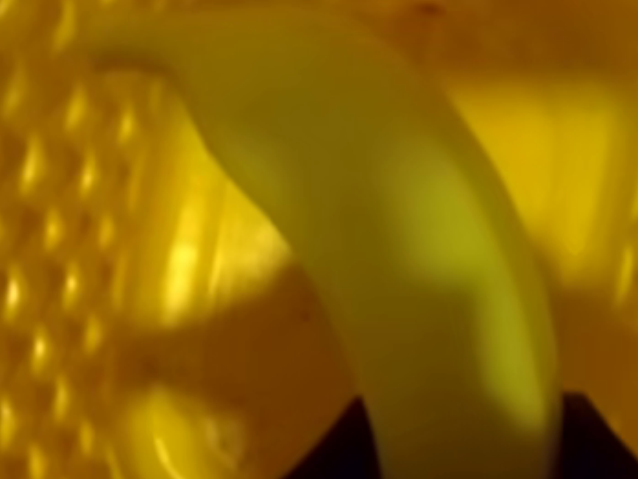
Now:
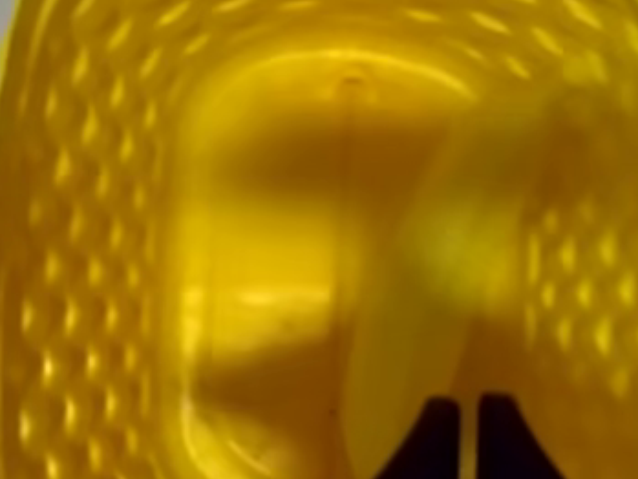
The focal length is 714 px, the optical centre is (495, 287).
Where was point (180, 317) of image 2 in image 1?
[165, 279]
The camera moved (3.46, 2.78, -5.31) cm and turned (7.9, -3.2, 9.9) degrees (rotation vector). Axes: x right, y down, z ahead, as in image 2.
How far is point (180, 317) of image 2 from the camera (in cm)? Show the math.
Match in image 1: (165, 279)
Lens distortion: too large to triangulate
Estimated depth ~ 24.3 cm
